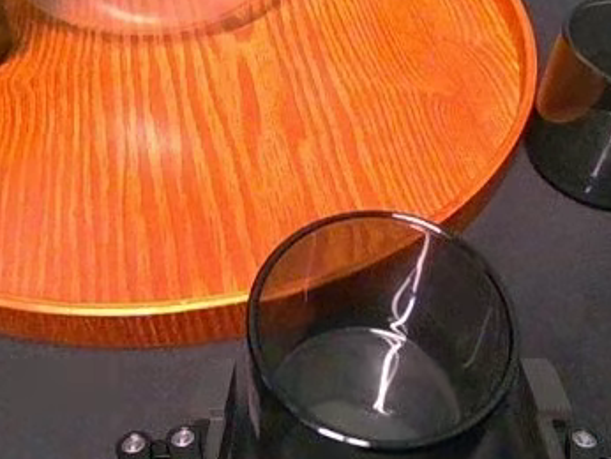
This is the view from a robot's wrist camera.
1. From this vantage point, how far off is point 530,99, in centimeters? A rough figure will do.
It's about 28 cm away.
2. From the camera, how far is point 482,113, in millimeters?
295 mm, roughly.
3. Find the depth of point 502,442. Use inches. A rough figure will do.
Approximately 8 in.
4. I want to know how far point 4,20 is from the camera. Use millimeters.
Roughly 303 mm from the viewpoint.
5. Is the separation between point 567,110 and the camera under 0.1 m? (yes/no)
no
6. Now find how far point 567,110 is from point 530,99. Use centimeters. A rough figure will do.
Somewhere around 3 cm.
